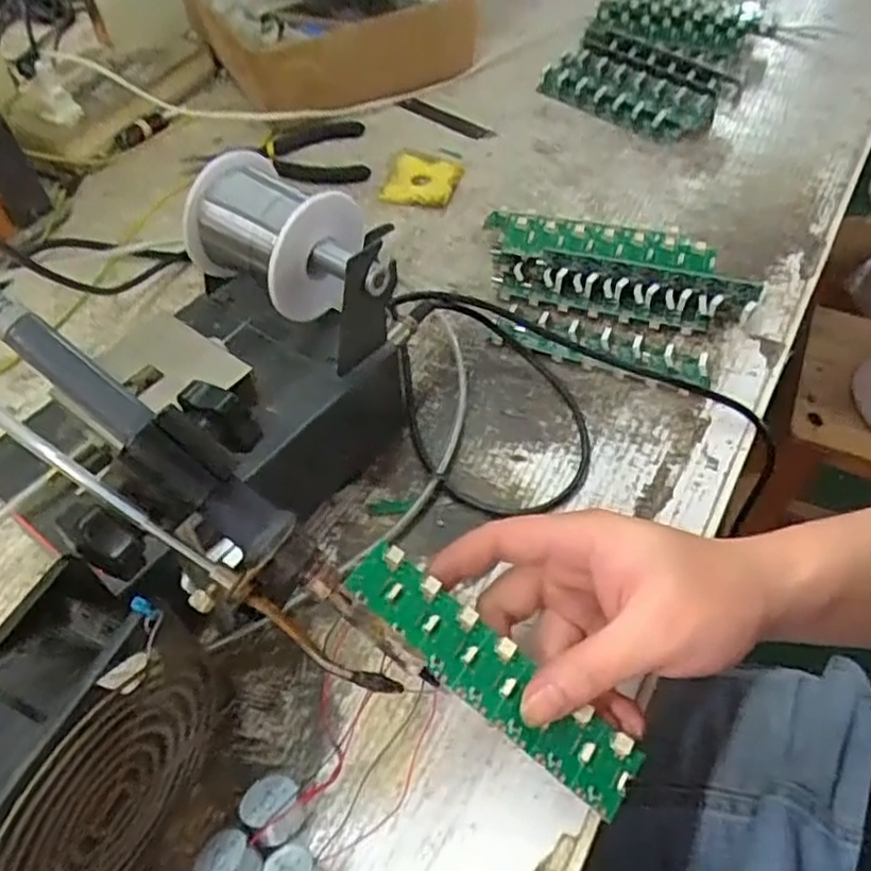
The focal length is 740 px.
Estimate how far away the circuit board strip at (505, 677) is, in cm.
29.7
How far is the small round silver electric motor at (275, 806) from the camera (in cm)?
30.4
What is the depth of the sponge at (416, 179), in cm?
57.9
